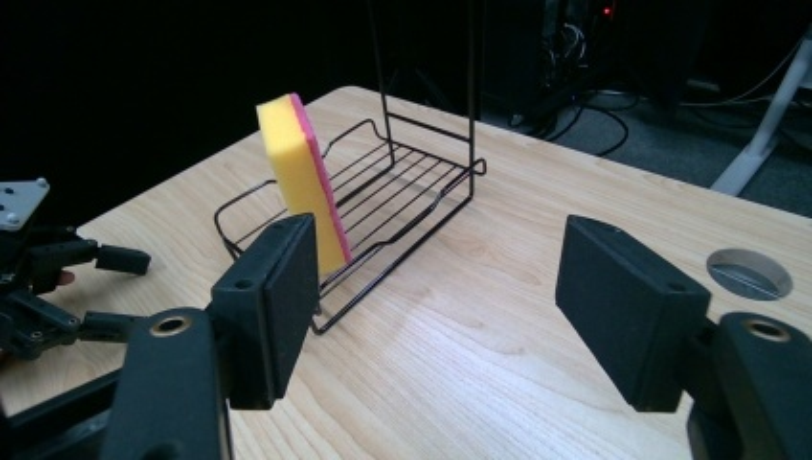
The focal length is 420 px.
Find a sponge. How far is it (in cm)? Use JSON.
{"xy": [288, 138], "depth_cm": 23.7}
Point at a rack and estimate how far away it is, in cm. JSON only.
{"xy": [401, 186], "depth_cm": 43.4}
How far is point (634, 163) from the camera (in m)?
1.436
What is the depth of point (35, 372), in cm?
31.9
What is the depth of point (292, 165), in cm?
24.1
